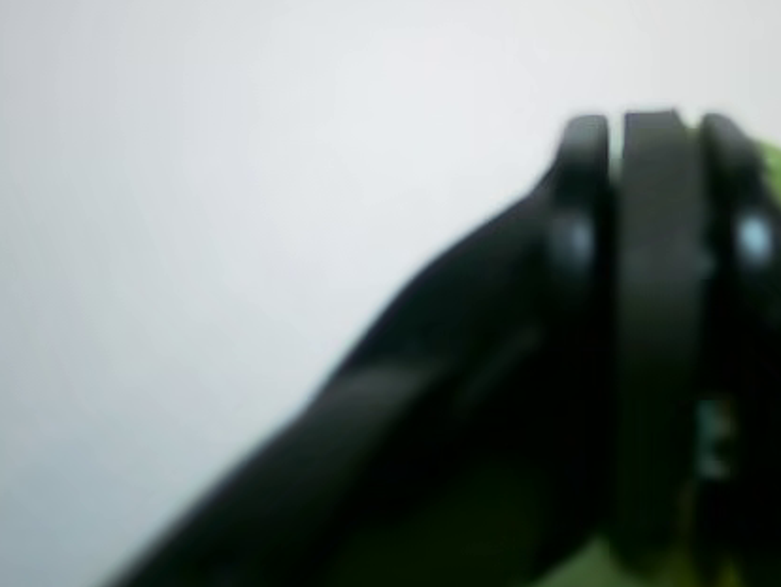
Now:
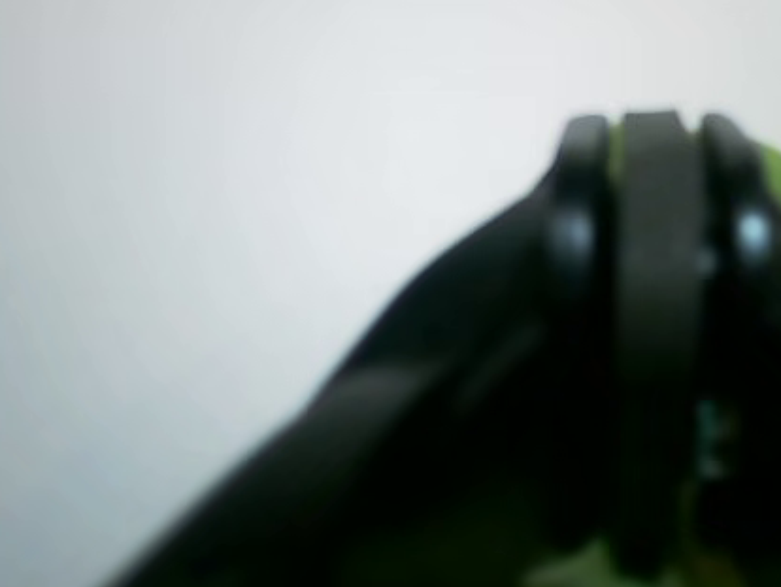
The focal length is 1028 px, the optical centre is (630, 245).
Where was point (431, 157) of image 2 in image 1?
[356, 269]
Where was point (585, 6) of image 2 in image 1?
[558, 78]
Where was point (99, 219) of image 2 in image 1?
out of view
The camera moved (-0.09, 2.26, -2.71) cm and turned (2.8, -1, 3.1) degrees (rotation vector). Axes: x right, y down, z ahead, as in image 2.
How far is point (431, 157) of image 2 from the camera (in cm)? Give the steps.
Same point in image 1: (356, 269)
Lens distortion: small
With the camera's turn undone = (356, 269) rotated by (-2.8, 1, -3.1) degrees = (377, 333)
Shift in y = 333 - 157 = 176 px
Pixels from centre = 333 - 245 = 88 px
Depth = (focal length * move down - pixels from centre * move ahead) / shift = (1028 * 2.26 - 88 * (-2.71)) / 176 = (2323.28 - (-238.48)) / 176 = 2561.76 / 176 = 14.6 cm
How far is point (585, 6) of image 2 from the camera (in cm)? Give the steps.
Same point in image 1: (558, 78)
Lens distortion: small
With the camera's turn undone = (558, 78) rotated by (-2.8, 1, -3.1) degrees = (569, 133)
Shift in y = 133 - 6 = 127 px
Pixels from centre = 133 - 245 = -112 px
Depth = (focal length * move down - pixels from centre * move ahead) / shift = (1028 * 2.26 - (-112) * (-2.71)) / 127 = (2323.28 - 303.52) / 127 = 2019.76 / 127 = 15.9 cm
